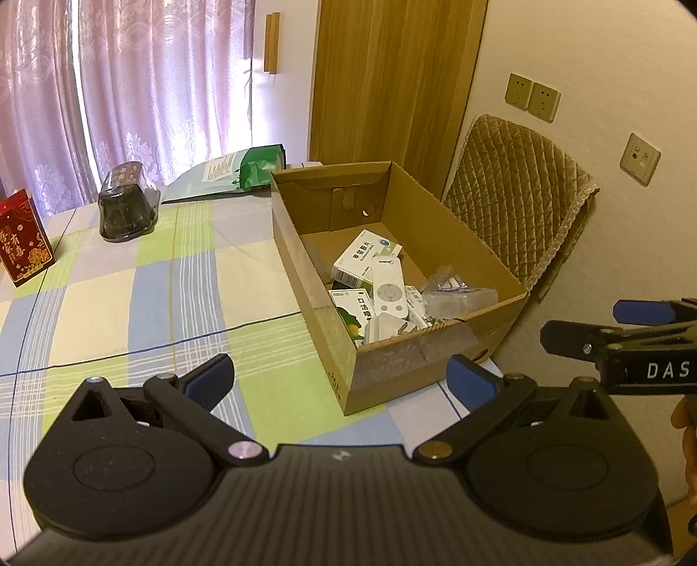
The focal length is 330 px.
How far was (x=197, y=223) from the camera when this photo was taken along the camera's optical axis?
0.564 meters

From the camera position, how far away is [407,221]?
0.525 meters

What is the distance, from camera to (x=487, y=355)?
38.0 cm

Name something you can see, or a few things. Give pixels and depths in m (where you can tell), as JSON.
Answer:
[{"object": "clear plastic pack", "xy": [458, 294]}, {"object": "red gift box", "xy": [24, 237]}, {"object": "quilted chair", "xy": [518, 196], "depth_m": 0.715}, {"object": "dark plastic container", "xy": [126, 209], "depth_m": 0.492}, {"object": "white remote", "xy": [387, 287], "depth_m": 0.408}, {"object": "open cardboard box", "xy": [440, 361]}]

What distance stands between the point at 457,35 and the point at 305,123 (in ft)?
1.648

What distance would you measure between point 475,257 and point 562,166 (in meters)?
0.446

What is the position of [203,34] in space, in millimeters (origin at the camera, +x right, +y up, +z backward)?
(-585, 1035, -996)

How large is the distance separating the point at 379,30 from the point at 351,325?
0.687 meters

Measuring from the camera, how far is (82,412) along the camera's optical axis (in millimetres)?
63

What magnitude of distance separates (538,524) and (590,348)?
128 mm

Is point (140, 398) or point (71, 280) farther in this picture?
point (71, 280)

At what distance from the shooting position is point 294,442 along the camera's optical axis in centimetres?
30.6

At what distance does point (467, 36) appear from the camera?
680 mm

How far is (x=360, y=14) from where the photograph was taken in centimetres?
56.0

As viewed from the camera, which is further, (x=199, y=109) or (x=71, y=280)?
(x=199, y=109)

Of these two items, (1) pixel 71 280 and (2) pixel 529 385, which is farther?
(1) pixel 71 280

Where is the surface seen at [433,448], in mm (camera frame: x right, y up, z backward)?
(20, -36, -61)

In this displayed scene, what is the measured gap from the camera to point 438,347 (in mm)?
295
